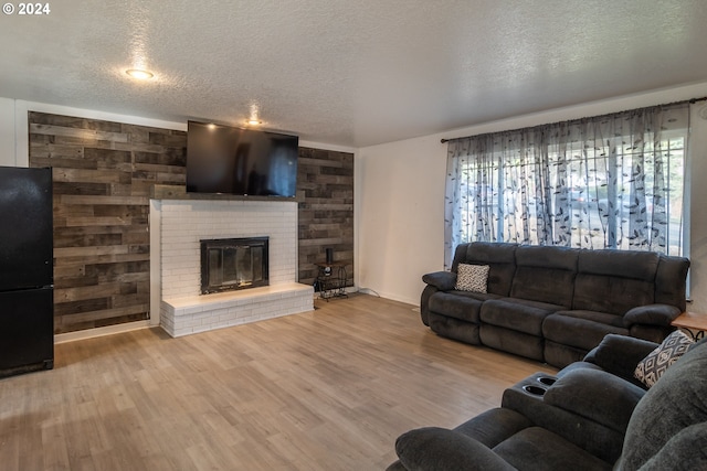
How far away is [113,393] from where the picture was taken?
2.90 meters

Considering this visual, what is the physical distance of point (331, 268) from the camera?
247 inches

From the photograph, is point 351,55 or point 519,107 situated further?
point 519,107

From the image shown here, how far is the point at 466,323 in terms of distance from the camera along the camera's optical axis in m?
3.95

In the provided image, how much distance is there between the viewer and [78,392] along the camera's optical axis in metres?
2.92

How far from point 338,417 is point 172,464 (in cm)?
104

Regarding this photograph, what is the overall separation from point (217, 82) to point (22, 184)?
1.91 metres

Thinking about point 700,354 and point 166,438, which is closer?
point 700,354

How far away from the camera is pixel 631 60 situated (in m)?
2.75

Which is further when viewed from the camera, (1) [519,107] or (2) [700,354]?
(1) [519,107]

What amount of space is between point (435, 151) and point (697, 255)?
3.12 metres

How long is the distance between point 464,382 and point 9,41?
13.6ft

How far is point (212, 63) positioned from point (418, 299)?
425 centimetres

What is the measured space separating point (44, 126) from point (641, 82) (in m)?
5.81

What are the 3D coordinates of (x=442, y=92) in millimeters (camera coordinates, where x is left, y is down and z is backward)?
(-842, -1360, -3492)

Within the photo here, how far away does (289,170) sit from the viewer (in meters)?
5.27

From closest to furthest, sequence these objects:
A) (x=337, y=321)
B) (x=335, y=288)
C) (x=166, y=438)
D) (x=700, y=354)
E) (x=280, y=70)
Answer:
(x=700, y=354), (x=166, y=438), (x=280, y=70), (x=337, y=321), (x=335, y=288)

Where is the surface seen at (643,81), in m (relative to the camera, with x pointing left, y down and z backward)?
(-2.52, -1.34, -3.21)

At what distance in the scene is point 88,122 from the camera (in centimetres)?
412

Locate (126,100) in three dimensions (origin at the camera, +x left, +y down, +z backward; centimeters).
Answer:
(233, -138, -378)

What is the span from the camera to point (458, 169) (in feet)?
16.4

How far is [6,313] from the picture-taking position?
316 cm

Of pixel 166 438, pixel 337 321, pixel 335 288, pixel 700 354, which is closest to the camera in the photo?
pixel 700 354
